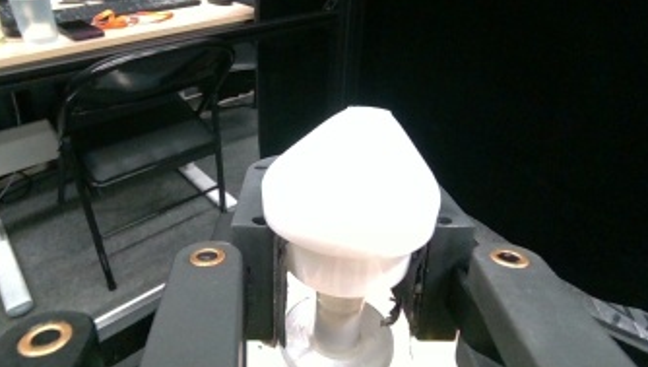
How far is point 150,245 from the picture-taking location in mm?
1432

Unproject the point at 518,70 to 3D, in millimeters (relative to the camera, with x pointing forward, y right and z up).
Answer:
(1074, 486, 282)

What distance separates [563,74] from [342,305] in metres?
1.108

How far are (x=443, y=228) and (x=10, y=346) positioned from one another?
0.240 feet

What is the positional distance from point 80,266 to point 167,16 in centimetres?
84.6

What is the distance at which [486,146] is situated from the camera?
1228 millimetres

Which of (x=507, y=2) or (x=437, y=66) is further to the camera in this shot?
(x=437, y=66)

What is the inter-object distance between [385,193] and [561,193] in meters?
1.214

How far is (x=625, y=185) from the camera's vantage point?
101.7cm

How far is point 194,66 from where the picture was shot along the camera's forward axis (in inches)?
40.70

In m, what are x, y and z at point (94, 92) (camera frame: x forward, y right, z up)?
(0.865, -0.493, 0.195)

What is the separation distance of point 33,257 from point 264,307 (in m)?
1.608

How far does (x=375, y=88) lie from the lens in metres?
1.418

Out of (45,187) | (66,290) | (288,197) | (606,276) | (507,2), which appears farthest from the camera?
(45,187)

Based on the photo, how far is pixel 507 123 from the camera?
115.3 centimetres

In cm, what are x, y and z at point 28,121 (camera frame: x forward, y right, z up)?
(149.2, -110.7, 23.2)

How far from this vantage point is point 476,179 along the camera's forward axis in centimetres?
129.8

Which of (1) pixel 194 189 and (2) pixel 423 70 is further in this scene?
(1) pixel 194 189

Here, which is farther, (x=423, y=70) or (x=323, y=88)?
(x=323, y=88)

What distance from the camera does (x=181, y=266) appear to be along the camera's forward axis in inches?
2.77

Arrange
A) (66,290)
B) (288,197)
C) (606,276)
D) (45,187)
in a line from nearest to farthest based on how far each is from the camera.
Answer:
(288,197) → (606,276) → (66,290) → (45,187)

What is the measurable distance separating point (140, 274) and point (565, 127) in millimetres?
1279

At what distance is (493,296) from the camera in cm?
6.8
